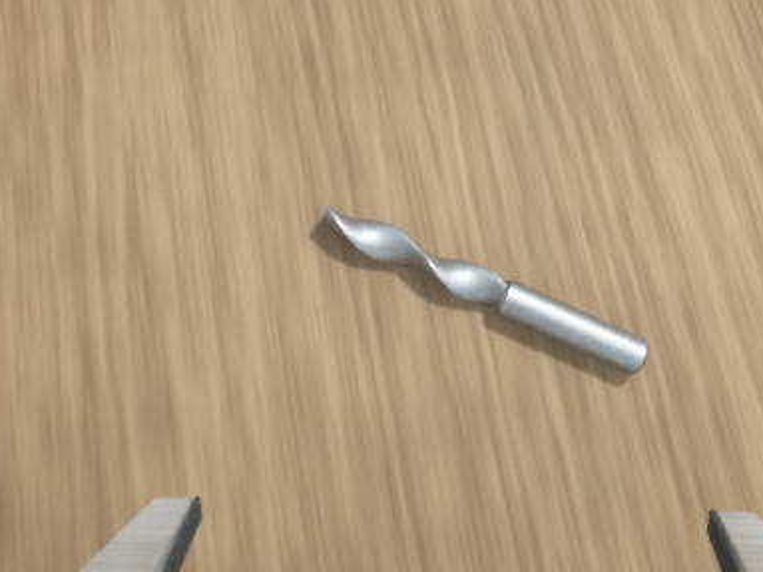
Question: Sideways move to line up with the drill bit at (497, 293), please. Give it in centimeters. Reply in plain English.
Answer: To line the gripper up with the drill bit at (497, 293), it needs to move 1.0 centimetres right.

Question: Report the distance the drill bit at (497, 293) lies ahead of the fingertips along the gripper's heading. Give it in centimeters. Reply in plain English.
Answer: Along the tool axis, the drill bit at (497, 293) sits beyond the tool tip by 9.1 centimetres.

